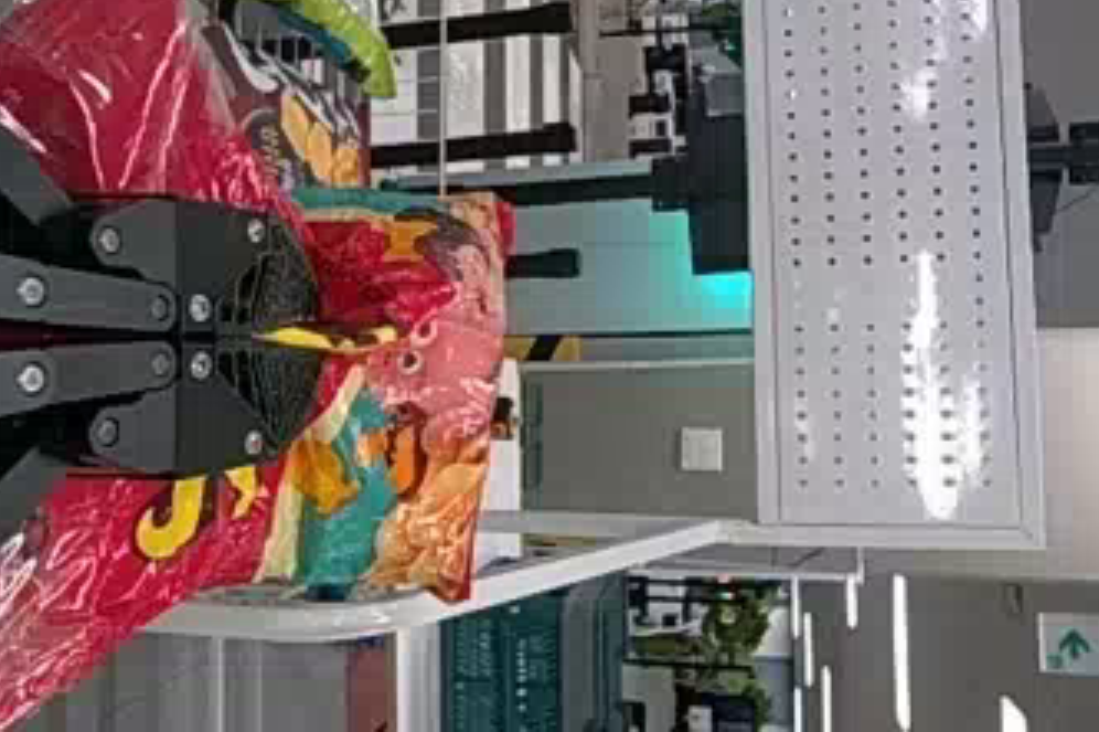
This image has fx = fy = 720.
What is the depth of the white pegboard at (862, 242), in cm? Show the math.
Actual size ≈ 18.9 cm
Endpoints: (756, 246), (1027, 237)
Size in the image = √((1027 − 756)² + (246 − 237)²) = 271 px
Distance from the camera = focal length × actual size ÷ size in the image = 720 × 18.9 ÷ 271 = 50.2 cm
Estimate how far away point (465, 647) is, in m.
1.075
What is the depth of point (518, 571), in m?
0.391
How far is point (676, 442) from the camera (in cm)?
209.1
